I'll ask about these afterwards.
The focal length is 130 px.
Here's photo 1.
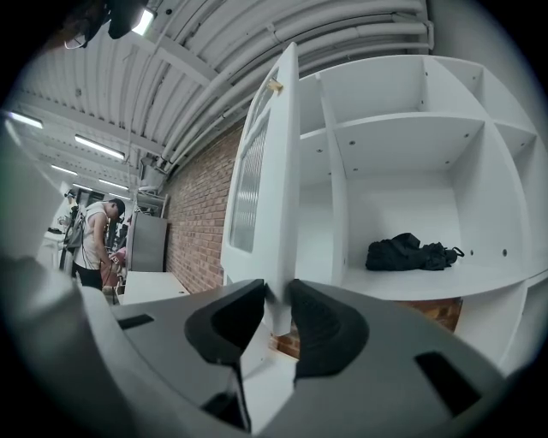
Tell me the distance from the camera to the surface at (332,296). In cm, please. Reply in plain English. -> Somewhere near 7.0 cm.
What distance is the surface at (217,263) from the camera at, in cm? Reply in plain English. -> 87.4 cm, roughly.
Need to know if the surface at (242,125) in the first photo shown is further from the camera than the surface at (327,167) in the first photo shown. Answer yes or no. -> yes
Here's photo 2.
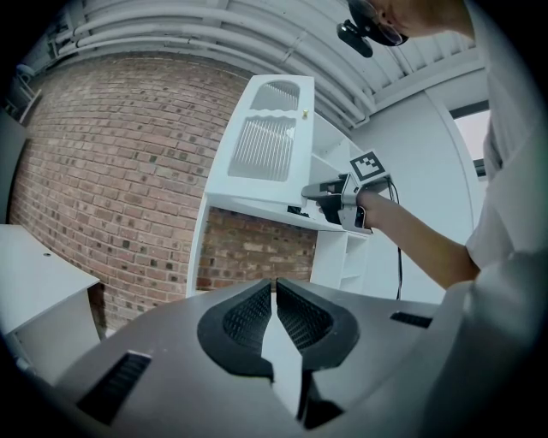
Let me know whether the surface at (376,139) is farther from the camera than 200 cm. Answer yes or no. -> no
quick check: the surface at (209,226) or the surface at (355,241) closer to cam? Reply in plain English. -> The surface at (209,226) is the nearer one.
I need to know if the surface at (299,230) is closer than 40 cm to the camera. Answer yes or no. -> no
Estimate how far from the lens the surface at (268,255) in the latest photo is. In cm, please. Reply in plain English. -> 79.1 cm, roughly.
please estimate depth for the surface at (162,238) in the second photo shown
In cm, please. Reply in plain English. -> Its depth is about 53.6 cm.
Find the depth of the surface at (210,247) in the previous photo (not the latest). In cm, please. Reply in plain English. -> The camera is 95.8 cm from the surface at (210,247) in the previous photo (not the latest).
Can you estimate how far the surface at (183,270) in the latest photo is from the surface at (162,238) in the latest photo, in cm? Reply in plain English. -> Close to 19.9 cm.
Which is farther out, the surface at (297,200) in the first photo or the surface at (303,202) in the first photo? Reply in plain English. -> The surface at (303,202) in the first photo is further away.
